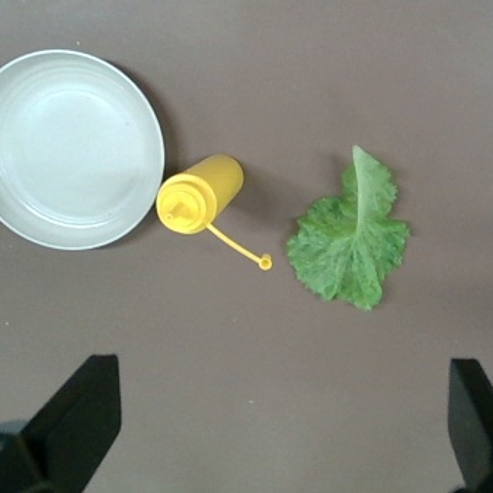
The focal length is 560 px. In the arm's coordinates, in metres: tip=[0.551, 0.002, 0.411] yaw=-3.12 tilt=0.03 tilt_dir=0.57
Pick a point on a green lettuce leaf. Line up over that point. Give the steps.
Green lettuce leaf: at (346, 245)
Going straight down, the gripper lands at: (322, 172)
Offset right in the image ≈ 0.023 m
Offset up in the image ≈ -0.071 m
Image right, in the arm's axes = (cos(yaw), sin(yaw)) = (cos(-3.12), sin(-3.12)) = (-1.000, -0.022)
Image up, in the arm's axes = (-sin(yaw), cos(yaw)) = (0.022, -1.000)
Move = offset right × image right + offset up × image up = 0.023 × (-1.000, -0.022) + (-0.071) × (0.022, -1.000) = (-0.025, 0.070) m
New position = tip + move = (0.551, 0.002) + (-0.025, 0.070) = (0.526, 0.072) m
Length of the move = √((-0.025)² + 0.070²) = 0.074 m
Lined up before the move (within 0.02 m)? 0.074 ≥ 0.02, so no
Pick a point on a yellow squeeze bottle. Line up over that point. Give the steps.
Yellow squeeze bottle: at (195, 194)
Going straight down, the gripper lands at: (322, 172)
Offset right in the image ≈ -0.093 m
Offset up in the image ≈ 0.005 m, ignoring height (the point only appears below the landing spot because of the viewpoint)
Image right, in the arm's axes = (cos(yaw), sin(yaw)) = (cos(-3.12), sin(-3.12)) = (-1.000, -0.022)
Image up, in the arm's axes = (-sin(yaw), cos(yaw)) = (0.022, -1.000)
Move = offset right × image right + offset up × image up = -0.093 × (-1.000, -0.022) + 0.005 × (0.022, -1.000) = (0.093, -0.003) m
New position = tip + move = (0.551, 0.002) + (0.093, -0.003) = (0.644, -0.001) m
Length of the move = √(0.093² + (-0.003)²) = 0.093 m
Lined up before the move (within 0.02 m)? 0.093 ≥ 0.02, so no
